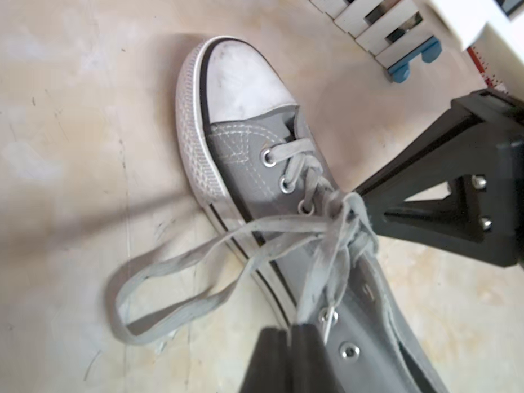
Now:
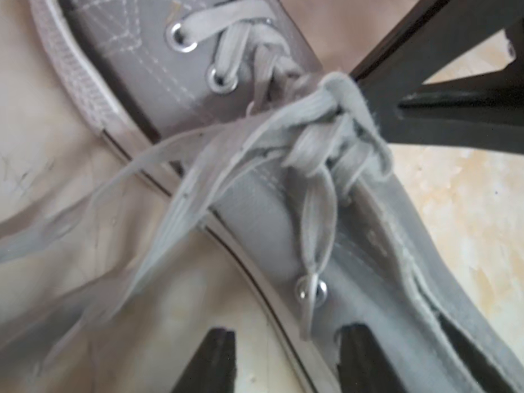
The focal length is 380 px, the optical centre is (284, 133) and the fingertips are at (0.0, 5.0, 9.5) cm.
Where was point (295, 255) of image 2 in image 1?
[323, 294]
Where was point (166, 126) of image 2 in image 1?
[255, 210]
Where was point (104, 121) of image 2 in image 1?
[214, 199]
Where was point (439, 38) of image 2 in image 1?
[409, 181]
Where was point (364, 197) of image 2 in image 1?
[365, 264]
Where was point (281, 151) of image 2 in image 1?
[323, 235]
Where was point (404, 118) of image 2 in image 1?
[387, 221]
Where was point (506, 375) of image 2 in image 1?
[434, 385]
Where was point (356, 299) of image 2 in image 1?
[353, 325]
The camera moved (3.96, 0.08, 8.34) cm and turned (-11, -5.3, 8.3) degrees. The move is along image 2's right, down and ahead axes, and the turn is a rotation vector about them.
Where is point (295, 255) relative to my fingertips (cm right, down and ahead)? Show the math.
Match in image 1: (323, 294)
Lens distortion: small
Without the rotation = (323, 294) rotated by (11, 5.3, -8.3) degrees = (373, 206)
Disparity in x = 373 − 295 = 78 px
Pixels from centre = 373 − 284 = 89 px
Depth = (focal length × move right − pixels from centre × move ahead) ÷ disparity = (380 × 3.96 − 89 × 8.34) ÷ 78 = (1504.8 − 742.26) ÷ 78 = 762.54 ÷ 78 = 9.8 cm
Right of the camera ≈ 0.3 cm
Down from the camera ≈ 2.9 cm
From the fingertips = (right, down, depth) − fingertips = (0.3, 2.9, 9.8) − (0.0, 5.0, 9.5) = (0.3, -2.1, 0.3) cm
If I closed now, would that point be between the fingertips? no
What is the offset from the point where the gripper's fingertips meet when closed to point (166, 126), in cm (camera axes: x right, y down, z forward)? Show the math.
Match in image 1: (255, 210)
Lens distortion: small
Without the rotation = (255, 210) rotated by (11, 5.3, -8.3) degrees = (296, 137)
Disparity in x = 296 − 166 = 130 px
Pixels from centre = 296 − 284 = 12 px
Depth = (focal length × move right − pixels from centre × move ahead) ÷ disparity = (380 × 3.96 − 12 × 8.34) ÷ 130 = (1504.8 − 100.08) ÷ 130 = 1404.72 ÷ 130 = 10.8 cm
Right of the camera = (x − centre x) × depth ÷ focal length = (166 − 284) × 10.8 ÷ 380 = -3.4 cm
Down from the camera = (y − centre y) × depth ÷ focal length = (126 − 133) × 10.8 ÷ 380 = -0.2 cm
From the fingertips = (right, down, depth) − fingertips = (-3.4, -0.2, 10.8) − (0.0, 5.0, 9.5) = (-3.4, -5.2, 1.3) cm
If I closed now, would that point be between the fingertips? no
